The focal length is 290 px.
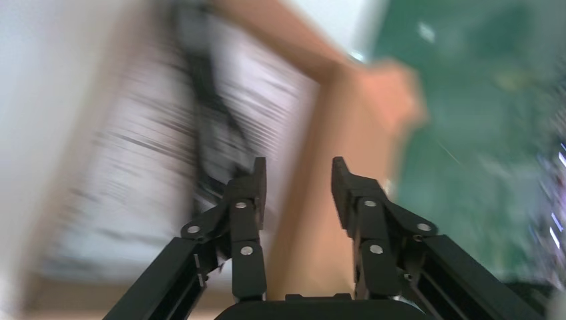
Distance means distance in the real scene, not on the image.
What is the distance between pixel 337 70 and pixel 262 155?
109mm

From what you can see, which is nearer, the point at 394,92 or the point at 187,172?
the point at 187,172

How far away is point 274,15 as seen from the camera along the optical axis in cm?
22.3

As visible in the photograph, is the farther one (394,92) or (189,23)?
(394,92)

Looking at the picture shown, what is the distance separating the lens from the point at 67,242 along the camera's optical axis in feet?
0.593

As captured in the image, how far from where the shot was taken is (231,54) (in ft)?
0.775

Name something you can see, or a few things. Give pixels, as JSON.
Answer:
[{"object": "blurred cable", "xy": [210, 130]}]

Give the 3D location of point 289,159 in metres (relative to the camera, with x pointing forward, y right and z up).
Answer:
(0.286, 0.004, 0.004)

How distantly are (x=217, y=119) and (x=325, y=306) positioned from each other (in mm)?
188

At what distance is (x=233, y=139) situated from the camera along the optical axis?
0.243 m

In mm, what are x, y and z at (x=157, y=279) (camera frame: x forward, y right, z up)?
(81, -36, -33)

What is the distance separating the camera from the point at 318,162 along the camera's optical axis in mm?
268

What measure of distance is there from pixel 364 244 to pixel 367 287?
0.016m

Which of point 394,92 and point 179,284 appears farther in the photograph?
point 394,92

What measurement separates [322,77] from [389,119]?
0.390 feet

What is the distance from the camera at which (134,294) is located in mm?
76

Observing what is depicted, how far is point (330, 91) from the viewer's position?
28.3cm

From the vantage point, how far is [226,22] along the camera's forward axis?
230 mm
